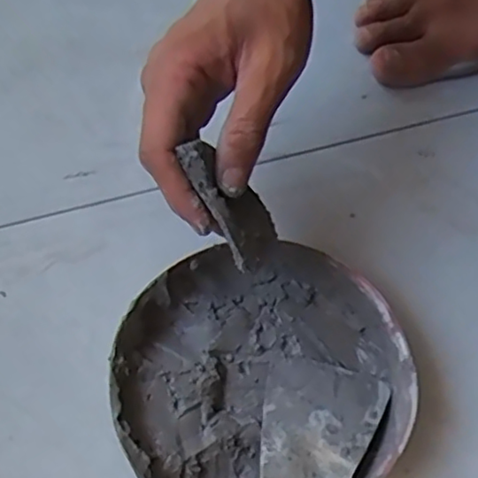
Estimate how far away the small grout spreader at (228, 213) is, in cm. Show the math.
Endpoints: (196, 139), (264, 259)
Real span ≈ 6.9 cm
Span in pixels = √((264 - 196)² + (259 - 139)²) = 138 px
Focal length ≈ 640 px
Depth = focal length · real span / span in pixels = 640 · 6.9 / 138 = 32.0 cm
